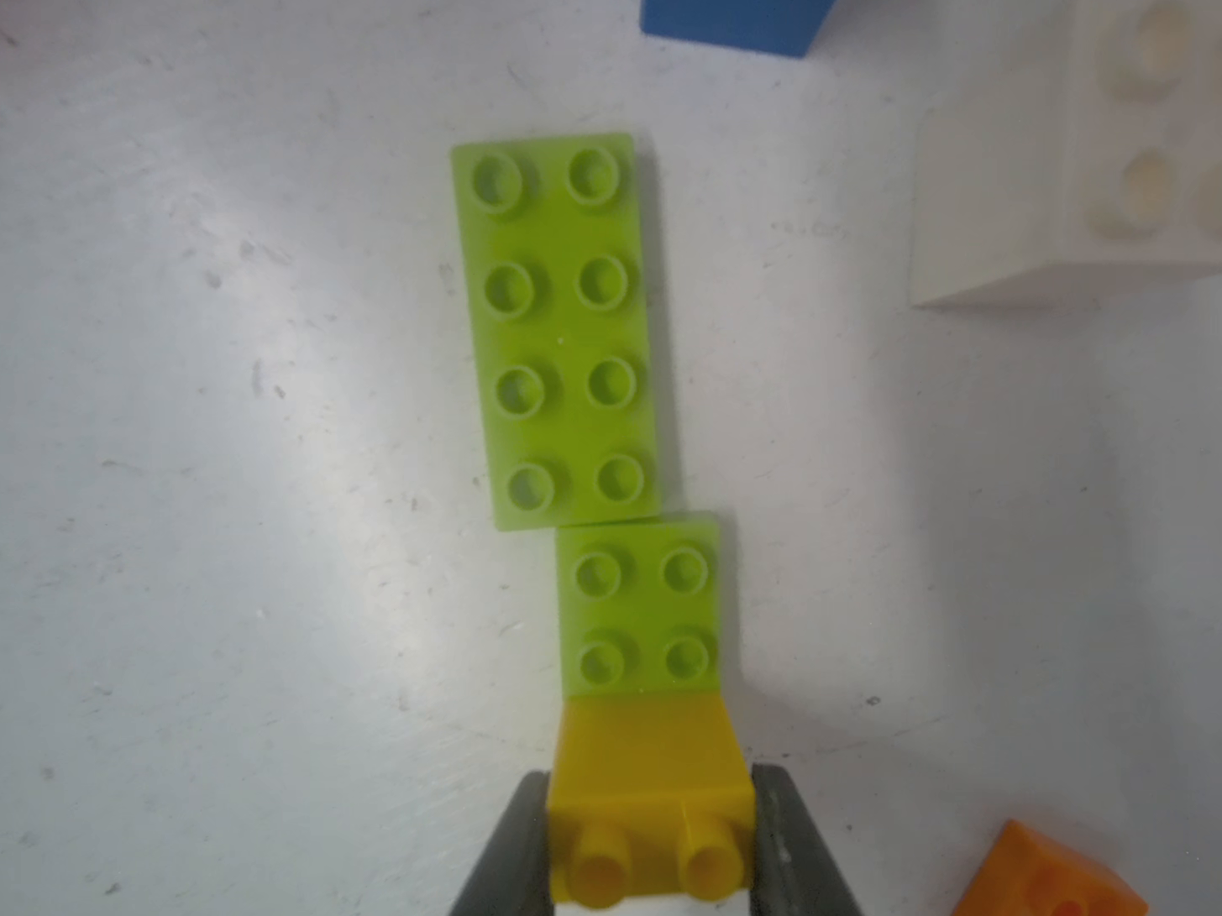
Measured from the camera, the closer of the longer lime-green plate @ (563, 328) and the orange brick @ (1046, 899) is the longer lime-green plate.
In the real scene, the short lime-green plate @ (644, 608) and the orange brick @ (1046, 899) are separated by 4.2 inches, point to point.
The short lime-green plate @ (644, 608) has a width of 1.2 inches.
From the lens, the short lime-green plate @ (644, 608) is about 4.1 inches away.
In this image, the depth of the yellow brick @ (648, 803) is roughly 3.3 inches.
